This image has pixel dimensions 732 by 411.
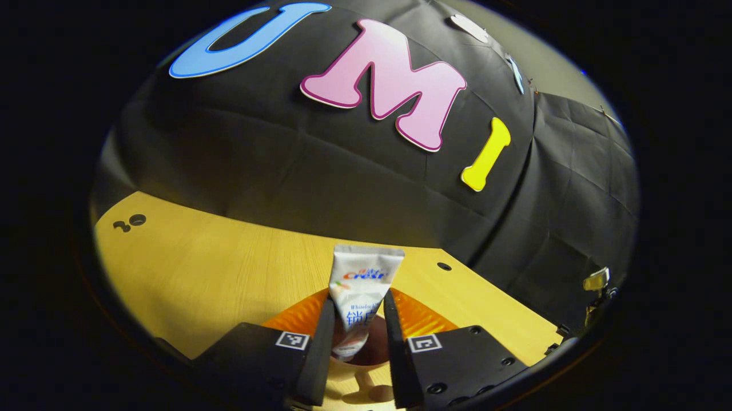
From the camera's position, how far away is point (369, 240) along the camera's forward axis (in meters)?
0.51

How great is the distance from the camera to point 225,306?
0.14 m

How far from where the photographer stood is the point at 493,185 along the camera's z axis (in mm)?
594

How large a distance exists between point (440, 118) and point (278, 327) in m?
0.51

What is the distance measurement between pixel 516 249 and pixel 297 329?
99.3 cm

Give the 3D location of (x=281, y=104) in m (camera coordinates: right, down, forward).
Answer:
(-0.148, -0.213, 0.251)

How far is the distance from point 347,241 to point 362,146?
27.1 cm

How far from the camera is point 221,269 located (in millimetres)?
197

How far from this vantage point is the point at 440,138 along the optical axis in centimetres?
40.7

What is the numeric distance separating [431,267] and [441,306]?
0.18 metres

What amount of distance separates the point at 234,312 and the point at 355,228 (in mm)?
358

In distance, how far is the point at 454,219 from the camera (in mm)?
600

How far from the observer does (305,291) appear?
24.3 cm

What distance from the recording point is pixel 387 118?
335 millimetres

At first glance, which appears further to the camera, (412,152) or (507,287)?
(507,287)

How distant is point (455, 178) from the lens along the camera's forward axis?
0.50 m

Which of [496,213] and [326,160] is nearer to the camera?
[326,160]

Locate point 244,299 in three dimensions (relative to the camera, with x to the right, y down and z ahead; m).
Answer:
(-0.156, 0.132, 0.172)

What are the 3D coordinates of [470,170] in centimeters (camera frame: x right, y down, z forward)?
(33.9, -14.4, 50.7)

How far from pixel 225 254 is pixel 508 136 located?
92.2 centimetres

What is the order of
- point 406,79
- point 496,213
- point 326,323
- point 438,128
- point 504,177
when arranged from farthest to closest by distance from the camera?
point 496,213 > point 504,177 > point 438,128 > point 406,79 > point 326,323

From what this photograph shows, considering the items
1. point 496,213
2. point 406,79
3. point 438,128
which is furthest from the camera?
point 496,213

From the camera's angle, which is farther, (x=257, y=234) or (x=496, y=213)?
(x=496, y=213)
